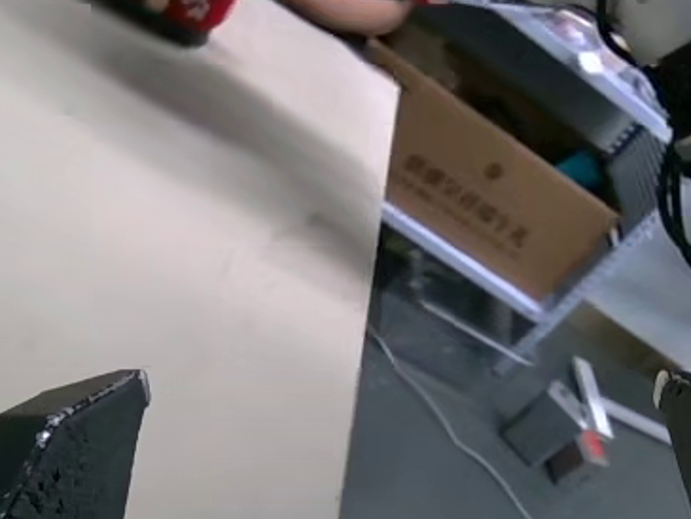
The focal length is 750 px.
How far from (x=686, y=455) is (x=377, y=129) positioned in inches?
17.46

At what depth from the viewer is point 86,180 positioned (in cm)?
29.9

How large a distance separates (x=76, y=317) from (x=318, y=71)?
33.8cm

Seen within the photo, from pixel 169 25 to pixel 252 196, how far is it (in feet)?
0.453

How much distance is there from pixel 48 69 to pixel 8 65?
0.019m

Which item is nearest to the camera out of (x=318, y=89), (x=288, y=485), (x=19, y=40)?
(x=288, y=485)

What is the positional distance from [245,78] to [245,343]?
22.0cm

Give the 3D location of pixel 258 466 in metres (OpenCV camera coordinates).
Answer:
(-0.028, 0.068, 0.241)

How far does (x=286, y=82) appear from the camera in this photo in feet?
1.596

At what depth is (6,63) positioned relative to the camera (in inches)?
12.68

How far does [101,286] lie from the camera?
0.856 feet

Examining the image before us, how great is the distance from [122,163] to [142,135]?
30 mm

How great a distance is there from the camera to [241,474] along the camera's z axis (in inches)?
9.25

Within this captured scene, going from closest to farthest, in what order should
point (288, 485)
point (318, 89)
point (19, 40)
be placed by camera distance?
point (288, 485) < point (19, 40) < point (318, 89)

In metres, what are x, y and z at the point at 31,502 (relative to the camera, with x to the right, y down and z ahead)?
(-0.029, 0.022, 0.066)

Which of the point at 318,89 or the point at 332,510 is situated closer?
the point at 332,510

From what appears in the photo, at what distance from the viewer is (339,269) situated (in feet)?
1.193

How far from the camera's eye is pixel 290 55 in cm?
52.6

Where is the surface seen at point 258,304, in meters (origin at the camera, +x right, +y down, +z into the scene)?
(-0.035, 0.019, 0.306)

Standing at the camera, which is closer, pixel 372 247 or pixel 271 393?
pixel 271 393

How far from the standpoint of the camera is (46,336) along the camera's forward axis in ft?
0.756

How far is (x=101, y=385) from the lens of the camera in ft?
0.294

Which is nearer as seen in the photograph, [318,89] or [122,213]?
[122,213]
